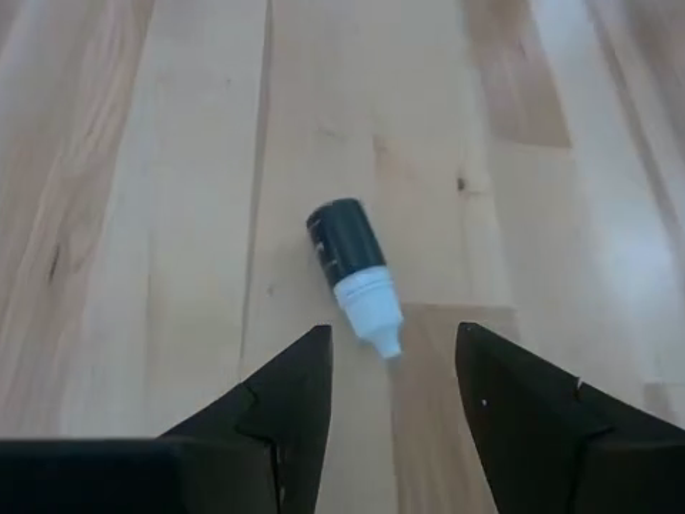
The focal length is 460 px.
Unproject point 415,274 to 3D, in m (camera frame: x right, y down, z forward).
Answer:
(0.025, 0.006, 0.158)

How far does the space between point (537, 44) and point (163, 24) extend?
0.580ft

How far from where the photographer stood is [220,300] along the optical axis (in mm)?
140

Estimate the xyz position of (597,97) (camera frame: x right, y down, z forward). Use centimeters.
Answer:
(12.5, -7.8, 22.2)

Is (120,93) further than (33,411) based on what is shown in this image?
Yes

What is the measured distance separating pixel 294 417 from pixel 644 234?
0.602 ft

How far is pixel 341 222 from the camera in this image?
0.142 m

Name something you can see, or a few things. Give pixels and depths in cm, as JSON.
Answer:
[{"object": "small bottle", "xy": [354, 271], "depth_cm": 13.6}]

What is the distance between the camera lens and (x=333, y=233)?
0.463 ft

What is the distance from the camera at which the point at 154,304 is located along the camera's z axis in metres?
0.136

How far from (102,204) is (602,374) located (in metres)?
0.175

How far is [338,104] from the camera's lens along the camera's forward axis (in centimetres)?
18.5

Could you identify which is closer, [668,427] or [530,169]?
[668,427]

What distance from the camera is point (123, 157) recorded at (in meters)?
0.155

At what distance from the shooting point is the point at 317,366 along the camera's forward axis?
82 mm

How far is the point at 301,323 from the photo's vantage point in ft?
0.467

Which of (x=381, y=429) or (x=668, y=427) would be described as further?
(x=381, y=429)

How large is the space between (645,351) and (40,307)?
7.75 inches
